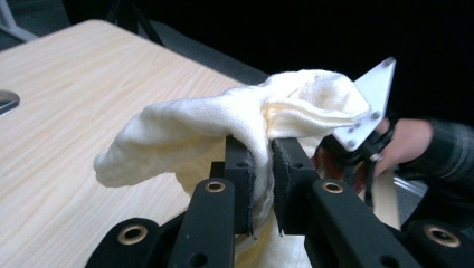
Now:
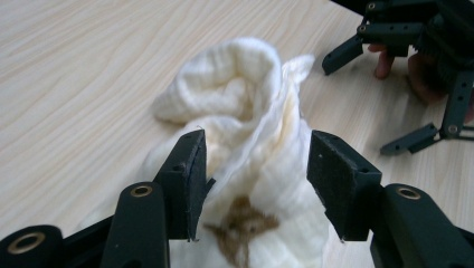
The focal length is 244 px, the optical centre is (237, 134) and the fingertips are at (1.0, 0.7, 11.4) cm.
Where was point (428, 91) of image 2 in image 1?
[334, 170]
